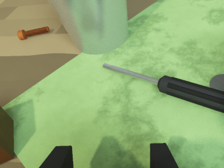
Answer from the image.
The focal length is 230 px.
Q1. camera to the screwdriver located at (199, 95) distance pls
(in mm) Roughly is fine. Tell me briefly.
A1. Somewhere near 165 mm.

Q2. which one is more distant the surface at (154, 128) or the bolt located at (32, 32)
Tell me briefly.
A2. I think the bolt located at (32, 32).

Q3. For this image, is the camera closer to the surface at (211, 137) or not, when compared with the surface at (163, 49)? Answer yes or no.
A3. yes

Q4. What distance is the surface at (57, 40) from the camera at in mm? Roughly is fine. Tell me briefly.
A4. The surface at (57, 40) sits about 295 mm away.

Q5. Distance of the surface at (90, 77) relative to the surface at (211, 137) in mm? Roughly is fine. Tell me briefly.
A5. Looks like 125 mm.

